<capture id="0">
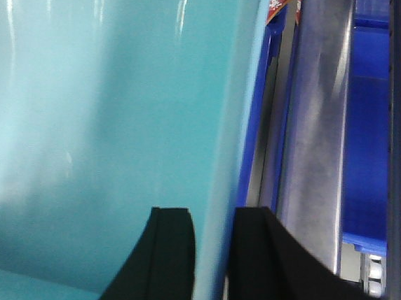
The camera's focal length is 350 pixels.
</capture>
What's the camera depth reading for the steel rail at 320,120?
24.0 cm
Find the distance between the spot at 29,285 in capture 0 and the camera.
21.0 cm
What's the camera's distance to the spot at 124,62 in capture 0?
18.5 cm
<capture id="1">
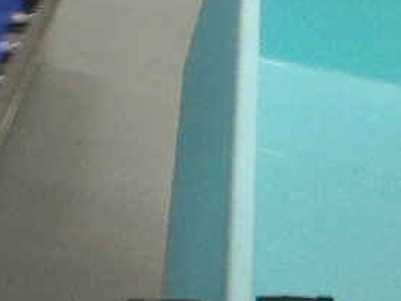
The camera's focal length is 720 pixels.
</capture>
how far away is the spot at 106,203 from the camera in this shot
157.5 cm
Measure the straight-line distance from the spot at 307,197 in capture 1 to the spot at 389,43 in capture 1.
6.4 cm
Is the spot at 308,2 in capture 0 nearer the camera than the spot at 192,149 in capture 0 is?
No
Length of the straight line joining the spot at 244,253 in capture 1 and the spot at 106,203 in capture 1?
147.4 cm
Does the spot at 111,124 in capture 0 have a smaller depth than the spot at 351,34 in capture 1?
Yes
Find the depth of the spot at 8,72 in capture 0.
21.2 cm
